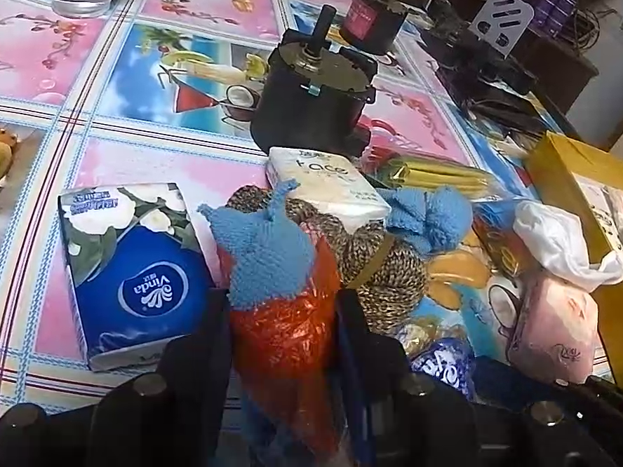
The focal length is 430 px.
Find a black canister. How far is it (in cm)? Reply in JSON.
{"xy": [315, 97], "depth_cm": 22.5}
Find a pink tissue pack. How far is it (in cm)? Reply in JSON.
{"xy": [553, 341], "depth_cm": 19.1}
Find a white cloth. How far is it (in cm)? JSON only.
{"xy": [549, 231], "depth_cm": 21.8}
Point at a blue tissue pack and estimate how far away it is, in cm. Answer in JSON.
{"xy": [139, 275], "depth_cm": 14.7}
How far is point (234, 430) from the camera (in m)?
0.142
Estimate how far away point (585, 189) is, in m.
0.382
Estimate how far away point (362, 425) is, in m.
0.074
